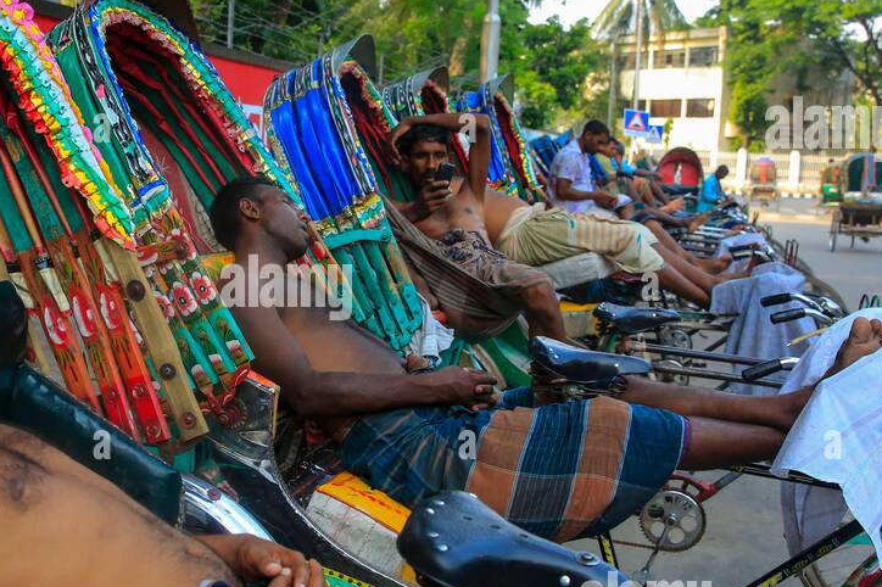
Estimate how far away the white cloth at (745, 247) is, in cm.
672.3
